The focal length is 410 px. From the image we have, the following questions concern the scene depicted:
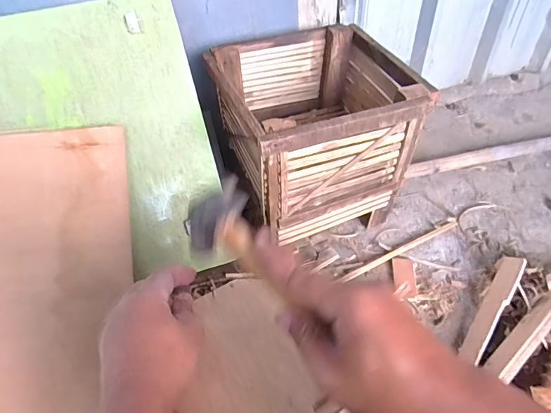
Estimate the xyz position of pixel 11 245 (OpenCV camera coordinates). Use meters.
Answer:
(-0.472, 0.070, 0.726)

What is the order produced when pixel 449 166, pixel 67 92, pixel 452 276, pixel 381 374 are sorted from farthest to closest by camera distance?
pixel 449 166 → pixel 452 276 → pixel 67 92 → pixel 381 374

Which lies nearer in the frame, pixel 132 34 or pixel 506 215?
pixel 132 34

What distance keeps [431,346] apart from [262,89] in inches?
34.67

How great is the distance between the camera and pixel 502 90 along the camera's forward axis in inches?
54.26

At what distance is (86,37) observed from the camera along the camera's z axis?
0.787 meters

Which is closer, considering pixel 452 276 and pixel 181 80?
pixel 181 80

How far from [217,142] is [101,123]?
0.382 meters

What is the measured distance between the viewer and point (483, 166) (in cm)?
115.6

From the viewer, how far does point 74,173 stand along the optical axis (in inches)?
29.77

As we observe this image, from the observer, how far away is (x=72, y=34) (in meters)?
0.781

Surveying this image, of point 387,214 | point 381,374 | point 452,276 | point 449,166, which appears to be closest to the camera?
point 381,374

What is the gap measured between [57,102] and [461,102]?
1.197 meters

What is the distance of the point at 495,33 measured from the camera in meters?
1.251

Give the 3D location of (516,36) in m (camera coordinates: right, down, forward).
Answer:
(0.757, -0.534, 1.277)

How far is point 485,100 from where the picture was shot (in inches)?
53.50

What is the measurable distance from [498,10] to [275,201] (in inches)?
37.17

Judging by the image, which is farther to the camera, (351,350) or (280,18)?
(280,18)

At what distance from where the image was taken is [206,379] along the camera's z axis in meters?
0.323

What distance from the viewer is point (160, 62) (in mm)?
815

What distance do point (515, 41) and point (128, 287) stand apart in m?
1.346

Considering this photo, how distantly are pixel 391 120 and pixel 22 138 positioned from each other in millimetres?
683

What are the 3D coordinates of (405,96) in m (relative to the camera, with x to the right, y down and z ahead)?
(0.241, -0.204, 0.752)
